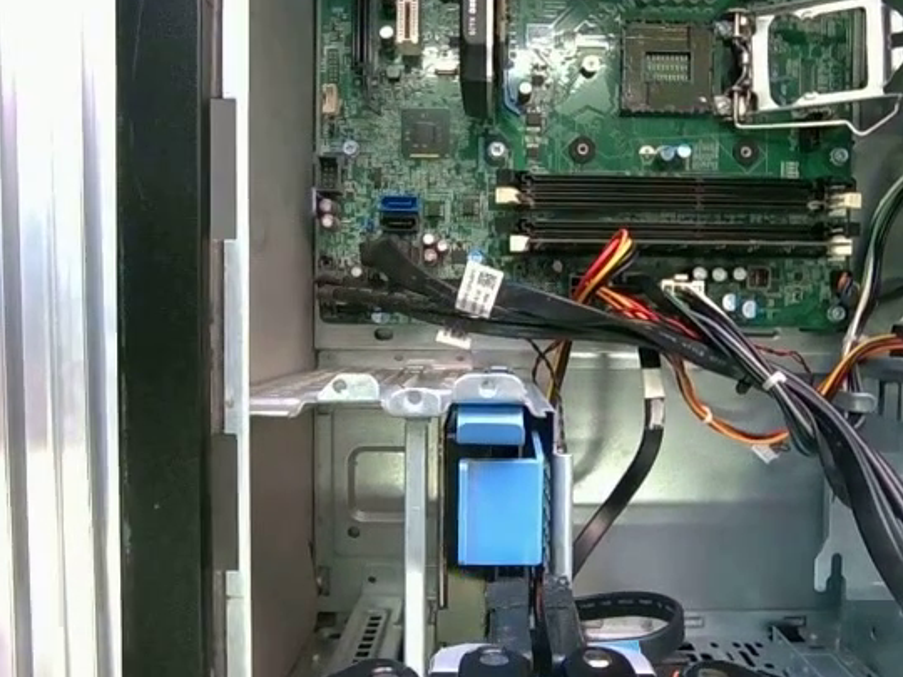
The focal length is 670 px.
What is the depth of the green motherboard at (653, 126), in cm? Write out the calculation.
True size ≈ 23.8 cm
Endpoints: (318, 118), (843, 131)
Apparent size = √((843 − 318)² + (131 − 118)²) = 525 px
Depth = focal length × true size / apparent size = 670 × 23.8 / 525 = 30.4 cm
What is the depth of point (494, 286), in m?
0.225
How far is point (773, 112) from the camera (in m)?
0.299
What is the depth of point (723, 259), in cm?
30.0
